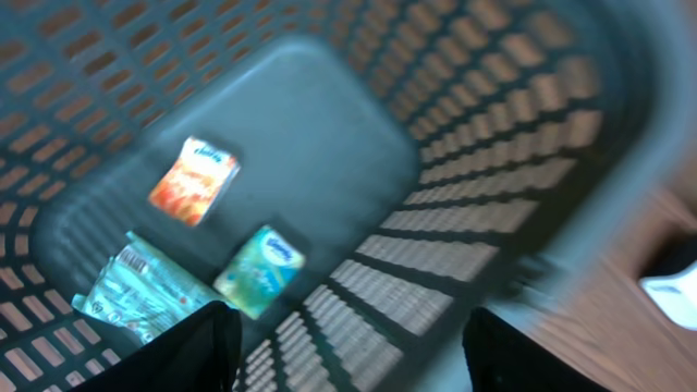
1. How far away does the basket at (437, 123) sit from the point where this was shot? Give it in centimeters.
Looks like 35.2 cm.
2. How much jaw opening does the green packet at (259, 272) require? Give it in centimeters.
Looks like 7.3 cm.
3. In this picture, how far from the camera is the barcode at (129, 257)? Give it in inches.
Approximately 12.8 in.
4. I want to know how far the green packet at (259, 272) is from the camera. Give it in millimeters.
I'd estimate 334 mm.
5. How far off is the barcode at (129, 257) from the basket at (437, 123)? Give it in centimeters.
Straight line: 32.0 cm.
